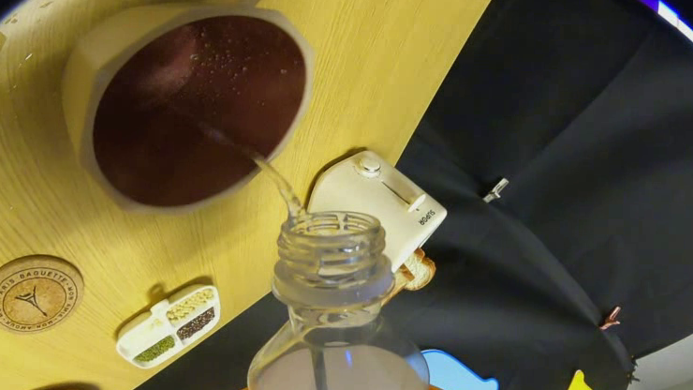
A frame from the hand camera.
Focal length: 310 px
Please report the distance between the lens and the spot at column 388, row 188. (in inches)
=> 15.8 inches
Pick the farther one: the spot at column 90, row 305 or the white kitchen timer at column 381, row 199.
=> the white kitchen timer at column 381, row 199
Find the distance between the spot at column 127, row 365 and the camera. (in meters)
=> 0.295 meters
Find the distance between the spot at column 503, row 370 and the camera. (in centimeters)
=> 63.7 centimeters
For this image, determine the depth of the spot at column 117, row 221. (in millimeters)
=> 186 millimeters
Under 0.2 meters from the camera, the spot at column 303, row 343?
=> yep
